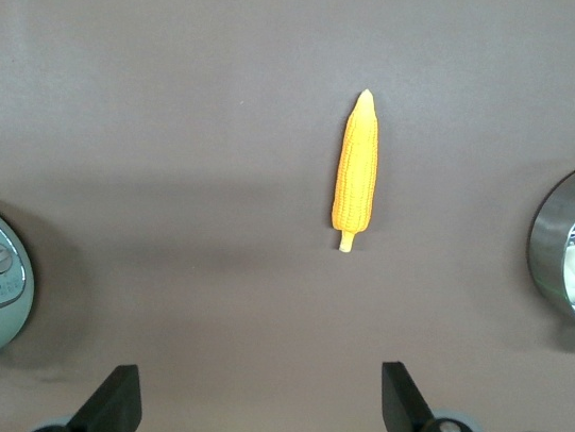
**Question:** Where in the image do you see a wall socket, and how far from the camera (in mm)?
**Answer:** not found

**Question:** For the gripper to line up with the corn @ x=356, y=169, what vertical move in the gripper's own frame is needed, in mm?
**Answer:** up 80 mm

